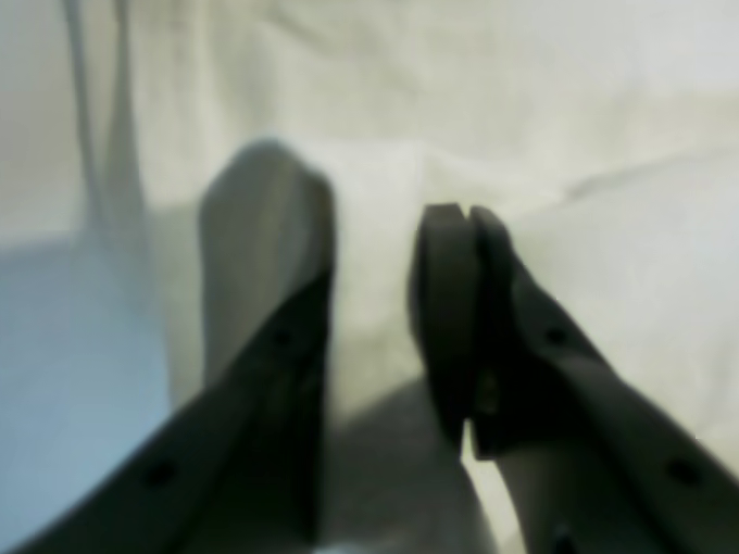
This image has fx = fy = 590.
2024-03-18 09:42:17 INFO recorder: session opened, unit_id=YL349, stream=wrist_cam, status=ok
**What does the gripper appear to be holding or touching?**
Pale, cream-coloured fabric

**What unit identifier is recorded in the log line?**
YL349

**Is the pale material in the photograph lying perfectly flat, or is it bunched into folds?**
Bunched into folds

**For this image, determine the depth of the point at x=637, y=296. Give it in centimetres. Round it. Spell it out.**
fifteen centimetres

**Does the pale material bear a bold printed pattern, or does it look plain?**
It looks plain

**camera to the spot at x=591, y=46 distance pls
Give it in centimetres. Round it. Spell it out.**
seventeen centimetres

